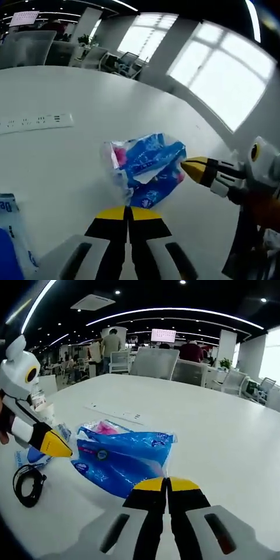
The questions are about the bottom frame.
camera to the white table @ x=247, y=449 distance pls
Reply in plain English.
The white table @ x=247, y=449 has a depth from the camera of 26 centimeters.
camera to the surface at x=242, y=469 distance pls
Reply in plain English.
The surface at x=242, y=469 has a depth from the camera of 21 centimeters.
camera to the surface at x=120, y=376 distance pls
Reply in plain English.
The surface at x=120, y=376 has a depth from the camera of 103 centimeters.
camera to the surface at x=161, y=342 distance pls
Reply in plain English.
The surface at x=161, y=342 has a depth from the camera of 249 centimeters.
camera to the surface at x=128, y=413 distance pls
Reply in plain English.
The surface at x=128, y=413 has a depth from the camera of 44 centimeters.
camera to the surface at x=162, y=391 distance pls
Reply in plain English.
The surface at x=162, y=391 has a depth from the camera of 66 centimeters.
